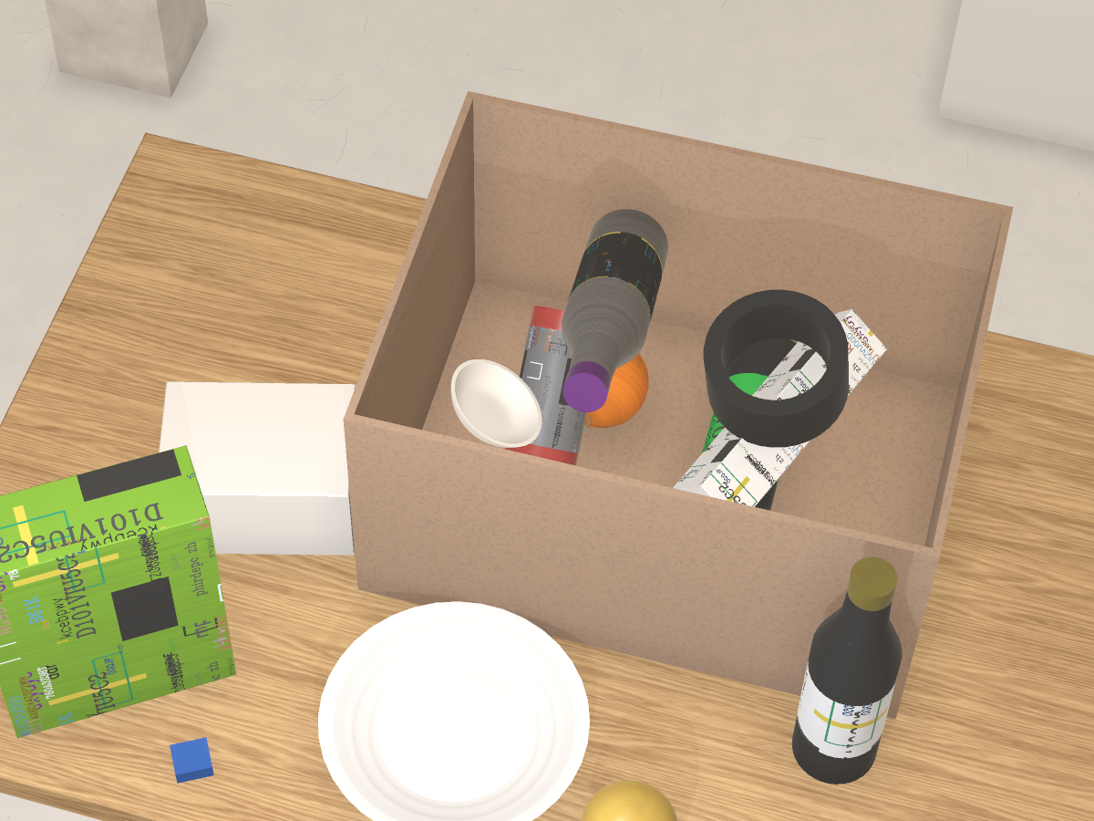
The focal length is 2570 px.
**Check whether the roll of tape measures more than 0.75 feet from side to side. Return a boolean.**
false

